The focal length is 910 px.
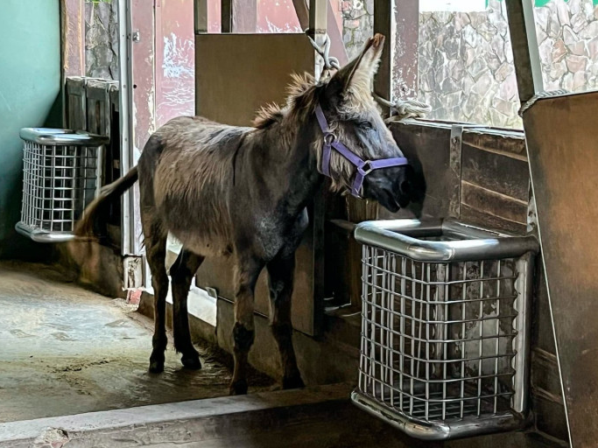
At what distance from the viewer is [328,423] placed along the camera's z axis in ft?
11.1

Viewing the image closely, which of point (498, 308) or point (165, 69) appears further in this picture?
point (165, 69)

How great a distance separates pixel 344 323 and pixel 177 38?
367 cm

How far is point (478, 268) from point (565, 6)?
263 cm

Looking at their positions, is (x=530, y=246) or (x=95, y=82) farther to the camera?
(x=95, y=82)

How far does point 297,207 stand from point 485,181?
0.94 metres

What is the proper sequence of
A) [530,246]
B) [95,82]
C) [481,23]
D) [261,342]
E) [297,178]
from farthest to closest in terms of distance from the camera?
[95,82]
[481,23]
[261,342]
[297,178]
[530,246]

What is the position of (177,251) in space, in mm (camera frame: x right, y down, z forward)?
(-782, 177, 5835)

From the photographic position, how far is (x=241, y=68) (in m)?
4.52

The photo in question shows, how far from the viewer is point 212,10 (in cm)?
784

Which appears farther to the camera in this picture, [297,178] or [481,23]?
[481,23]

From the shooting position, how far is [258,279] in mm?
4472

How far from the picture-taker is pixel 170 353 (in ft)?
16.6

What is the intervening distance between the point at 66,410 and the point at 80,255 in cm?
319

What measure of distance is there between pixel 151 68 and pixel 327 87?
310 cm

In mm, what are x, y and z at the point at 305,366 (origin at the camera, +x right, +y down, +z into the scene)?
(28, 651, 4145)

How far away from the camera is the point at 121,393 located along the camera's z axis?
432cm

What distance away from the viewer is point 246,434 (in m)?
3.26

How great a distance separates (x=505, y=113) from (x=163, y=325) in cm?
203

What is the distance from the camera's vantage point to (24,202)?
7.02 m

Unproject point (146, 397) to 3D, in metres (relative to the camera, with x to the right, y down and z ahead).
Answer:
(-0.71, 0.81, 4.25)

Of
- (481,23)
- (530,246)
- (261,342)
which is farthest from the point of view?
(481,23)

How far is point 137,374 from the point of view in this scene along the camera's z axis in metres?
4.64
